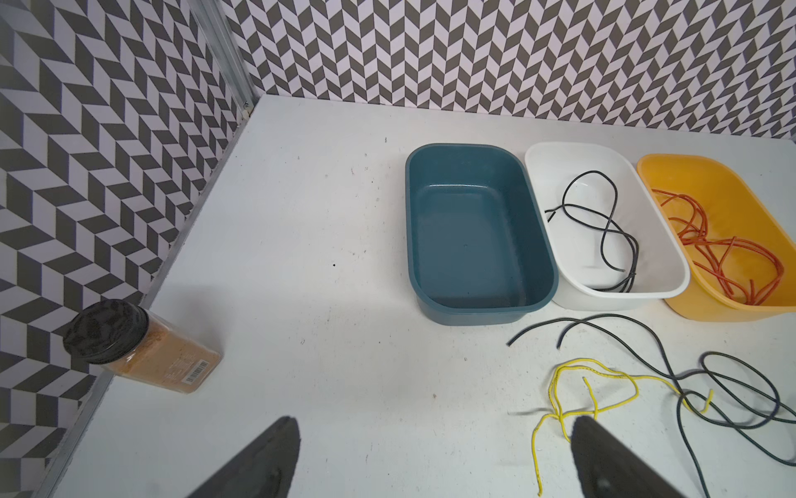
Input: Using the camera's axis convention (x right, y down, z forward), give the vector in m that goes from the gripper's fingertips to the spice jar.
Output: (-0.226, -0.006, 0.110)
